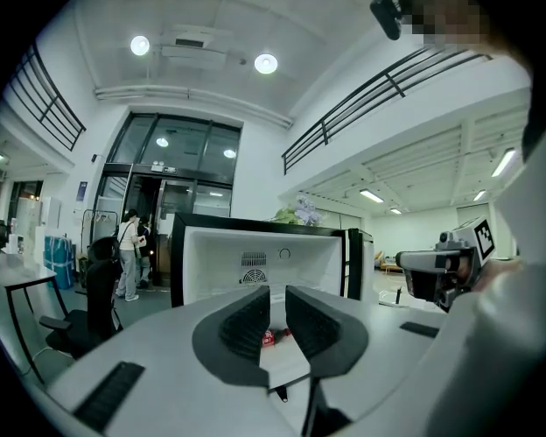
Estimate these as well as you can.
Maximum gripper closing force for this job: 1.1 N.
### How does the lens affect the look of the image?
Strong wide-angle distortion with dark corners.

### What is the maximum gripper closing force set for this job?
The maximum gripper closing force is 1.1 N.

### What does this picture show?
A fisheye view from a gripper with black jaws facing an open white box-like compartment with black edges, in a bright, high-ceilinged room with people standing near a doorway.

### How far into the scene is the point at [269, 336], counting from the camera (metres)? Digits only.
0.38

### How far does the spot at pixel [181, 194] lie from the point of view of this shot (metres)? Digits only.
2.72

